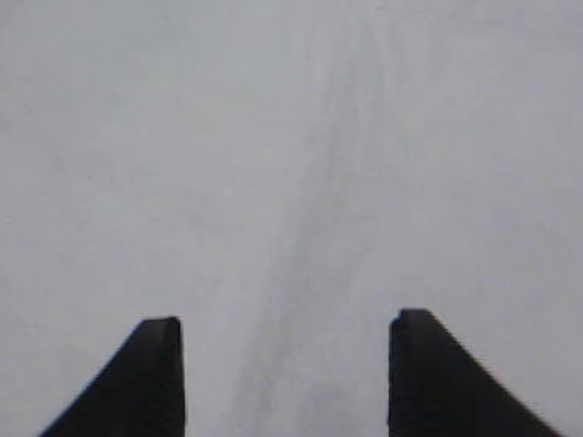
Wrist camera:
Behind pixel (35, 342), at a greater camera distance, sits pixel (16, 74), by 5.2 cm.
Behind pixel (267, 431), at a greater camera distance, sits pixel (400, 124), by 6.5 cm.
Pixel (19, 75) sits 27.0 cm from the camera.
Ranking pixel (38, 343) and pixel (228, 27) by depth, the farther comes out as pixel (228, 27).
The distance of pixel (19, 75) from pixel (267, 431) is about 15.2 cm.
